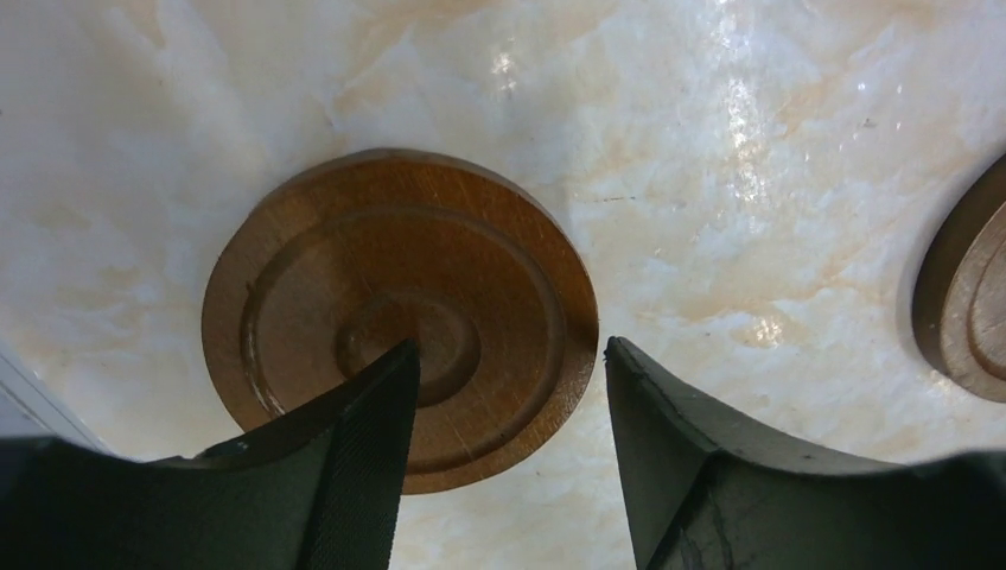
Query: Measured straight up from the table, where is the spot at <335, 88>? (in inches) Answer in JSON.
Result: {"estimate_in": 0.0}
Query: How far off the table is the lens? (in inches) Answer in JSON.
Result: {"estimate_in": 5.3}
